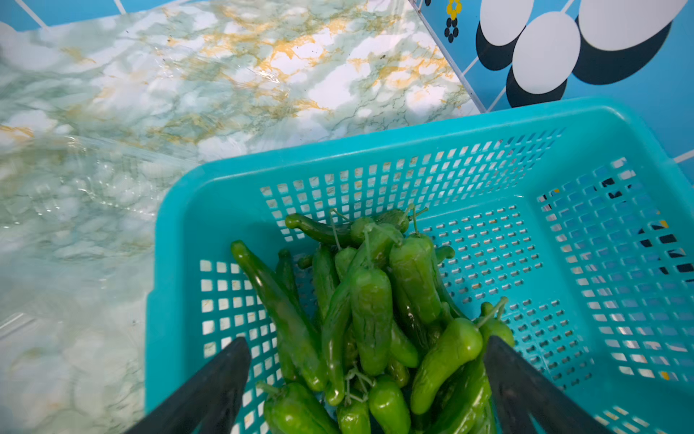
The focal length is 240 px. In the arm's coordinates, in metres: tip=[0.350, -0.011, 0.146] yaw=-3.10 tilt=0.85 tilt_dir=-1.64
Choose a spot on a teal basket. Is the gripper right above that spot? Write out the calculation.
Teal basket: at (555, 193)
Going straight down, the gripper lands at: (349, 339)
Gap right in the picture ≈ 0.216 m
Gap up in the picture ≈ 0.125 m
Picture right, in the arm's axes = (cos(yaw), sin(yaw)) = (cos(-3.10), sin(-3.10)) = (-0.999, -0.042)
Picture up, in the arm's axes = (-sin(yaw), cos(yaw)) = (0.042, -0.999)
Move = gap right × picture right + gap up × picture up = 0.216 × (-0.999, -0.042) + 0.125 × (0.042, -0.999) = (-0.211, -0.134) m
Target = tip + move = (0.350, -0.011) + (-0.211, -0.134) = (0.139, -0.145) m
Length of the move = √((-0.211)² + (-0.134)²) = 0.250 m
Lined up (within 0.02 m)? 0.250 ≥ 0.02, so no
